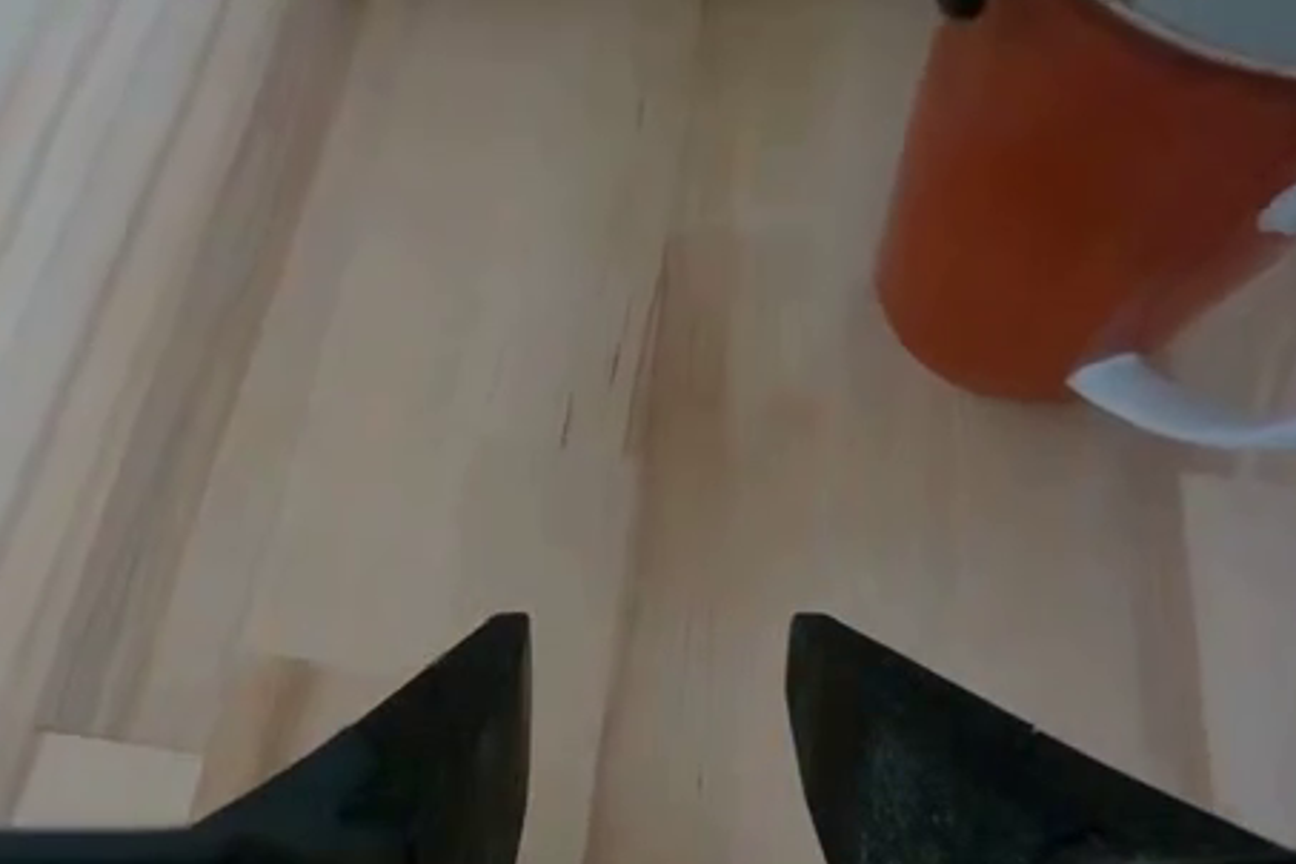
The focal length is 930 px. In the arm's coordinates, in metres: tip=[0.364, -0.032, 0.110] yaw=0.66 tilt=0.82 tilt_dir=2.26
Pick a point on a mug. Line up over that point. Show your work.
Mug: pixel (1128, 161)
Where the gripper would land: (653, 816)
Gap right in the picture ≈ 0.084 m
Gap up in the picture ≈ 0.095 m
Picture right, in the arm's axes = (cos(yaw), sin(yaw)) = (cos(0.66), sin(0.66)) = (0.790, 0.613)
Picture up, in the arm's axes = (-sin(yaw), cos(yaw)) = (-0.613, 0.790)
Move = gap right × picture right + gap up × picture up = 0.084 × (0.790, 0.613) + 0.095 × (-0.613, 0.790) = (0.008, 0.127) m
Target = tip + move = (0.364, -0.032) + (0.008, 0.127) = (0.372, 0.095) m
Distance to move = √(0.008² + 0.127²) = 0.127 m
Lined up already (within 0.02 m)? 0.127 ≥ 0.02, so no
